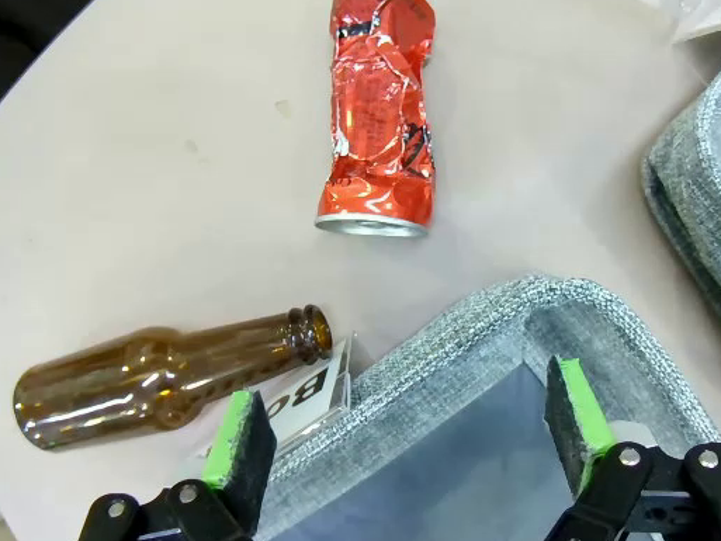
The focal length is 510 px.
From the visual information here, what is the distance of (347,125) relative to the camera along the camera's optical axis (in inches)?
8.61

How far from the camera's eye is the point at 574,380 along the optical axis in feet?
0.407

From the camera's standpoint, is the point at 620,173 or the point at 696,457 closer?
the point at 696,457

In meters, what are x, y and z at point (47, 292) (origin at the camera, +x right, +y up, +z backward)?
(-0.209, -0.016, -0.296)

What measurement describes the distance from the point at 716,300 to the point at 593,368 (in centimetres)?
7.8

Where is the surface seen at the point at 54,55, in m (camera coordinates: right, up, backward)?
(-0.233, 0.159, -0.312)

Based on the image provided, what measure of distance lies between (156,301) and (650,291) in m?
0.266

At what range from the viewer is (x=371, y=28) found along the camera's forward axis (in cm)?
21.8

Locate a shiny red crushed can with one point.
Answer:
[378,108]

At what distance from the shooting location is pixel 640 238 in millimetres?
228

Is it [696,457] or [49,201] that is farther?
[49,201]

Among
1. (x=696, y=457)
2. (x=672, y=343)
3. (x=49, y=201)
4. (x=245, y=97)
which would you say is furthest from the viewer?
(x=49, y=201)

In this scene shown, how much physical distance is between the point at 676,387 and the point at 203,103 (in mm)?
278

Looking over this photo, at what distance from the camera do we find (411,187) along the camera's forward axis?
0.682 feet

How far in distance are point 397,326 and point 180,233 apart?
13.2cm

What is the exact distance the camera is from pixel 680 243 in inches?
8.48

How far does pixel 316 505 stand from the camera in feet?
0.807

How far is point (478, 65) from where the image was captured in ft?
0.819
